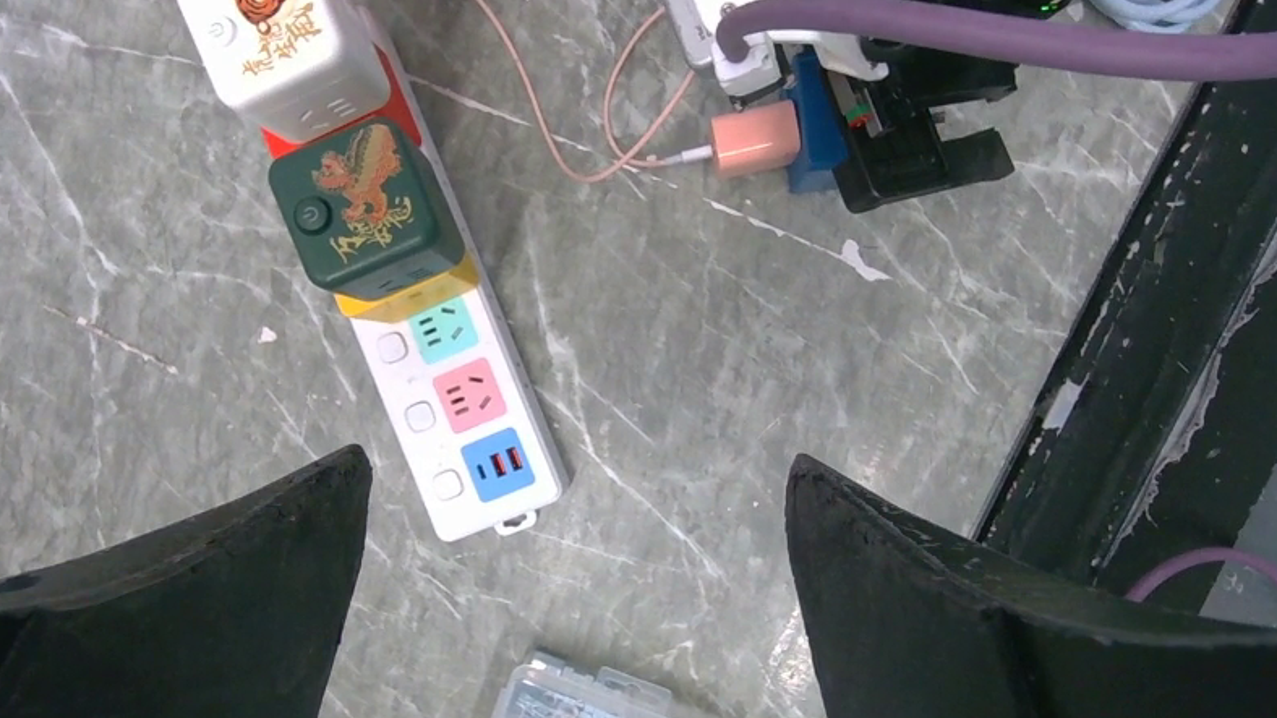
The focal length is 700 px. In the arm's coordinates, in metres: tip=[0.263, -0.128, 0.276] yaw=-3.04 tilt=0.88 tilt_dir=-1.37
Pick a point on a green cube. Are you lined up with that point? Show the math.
Green cube: at (357, 188)
Spot straight below the gripper: (649, 409)
Offset right in the picture ≈ -0.106 m
Offset up in the picture ≈ 0.091 m
Picture right, in the arm's axes = (cos(yaw), sin(yaw)) = (cos(-3.04), sin(-3.04)) = (-0.995, -0.101)
Picture up, in the arm's axes = (-sin(yaw), cos(yaw)) = (0.101, -0.995)
Move = offset right × picture right + offset up × picture up = -0.106 × (-0.995, -0.101) + 0.091 × (0.101, -0.995) = (0.115, -0.080) m
New position = tip + move = (0.263, -0.128) + (0.115, -0.080) = (0.378, -0.208) m
Length of the move = √(0.115² + (-0.080)²) = 0.140 m
Lined up (within 0.02 m)? 0.140 ≥ 0.02, so no
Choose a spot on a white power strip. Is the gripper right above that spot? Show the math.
White power strip: at (457, 394)
Spot straight below the gripper: (649, 409)
Offset right in the picture ≈ -0.106 m
Offset up in the picture ≈ 0.008 m
Picture right, in the arm's axes = (cos(yaw), sin(yaw)) = (cos(-3.04), sin(-3.04)) = (-0.995, -0.101)
Picture up, in the arm's axes = (-sin(yaw), cos(yaw)) = (0.101, -0.995)
Move = offset right × picture right + offset up × picture up = -0.106 × (-0.995, -0.101) + 0.008 × (0.101, -0.995) = (0.106, 0.003) m
New position = tip + move = (0.263, -0.128) + (0.106, 0.003) = (0.369, -0.125) m
Length of the move = √(0.106² + 0.003²) = 0.106 m
Lined up (within 0.02 m)? 0.106 ≥ 0.02, so no
